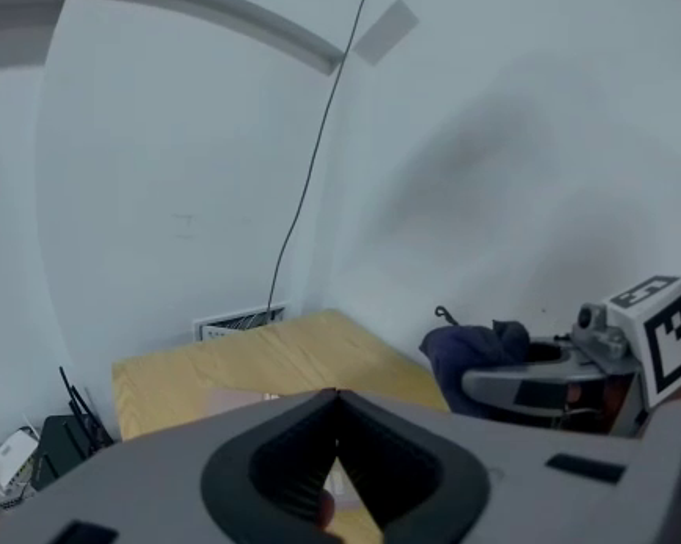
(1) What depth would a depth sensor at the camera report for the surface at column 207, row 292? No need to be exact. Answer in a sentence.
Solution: It's roughly 59 centimeters from the lens.
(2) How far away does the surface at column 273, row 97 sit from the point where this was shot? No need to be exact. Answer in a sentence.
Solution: That's 50 centimeters.
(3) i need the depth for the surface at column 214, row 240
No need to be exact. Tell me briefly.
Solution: 55 centimeters from the camera.
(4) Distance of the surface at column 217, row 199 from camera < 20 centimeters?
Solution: Nope.
